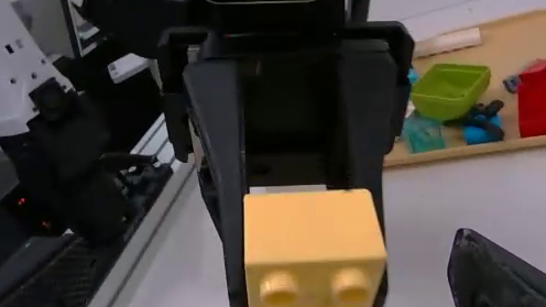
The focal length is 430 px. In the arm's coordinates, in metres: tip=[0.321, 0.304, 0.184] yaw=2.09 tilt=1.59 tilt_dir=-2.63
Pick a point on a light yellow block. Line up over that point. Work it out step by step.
Light yellow block: pixel (315, 256)
Where the gripper would land: (274, 268)
Gap right in the picture ≈ 0.010 m
Gap up in the picture ≈ -0.001 m
Picture right, in the arm's axes = (cos(yaw), sin(yaw)) = (cos(2.09), sin(2.09)) = (-0.496, 0.868)
Picture up, in the arm's axes = (-sin(yaw), cos(yaw)) = (-0.868, -0.496)
Move = gap right × picture right + gap up × picture up = 0.010 × (-0.496, 0.868) + (-0.001) × (-0.868, -0.496) = (-0.004, 0.009) m
Goal = tip + move = (0.321, 0.304) + (-0.004, 0.009) = (0.317, 0.313) m
Distance to move = √((-0.004)² + 0.009²) = 0.010 m
Lined up before the move (within 0.02 m)? 0.010 < 0.02, so yes
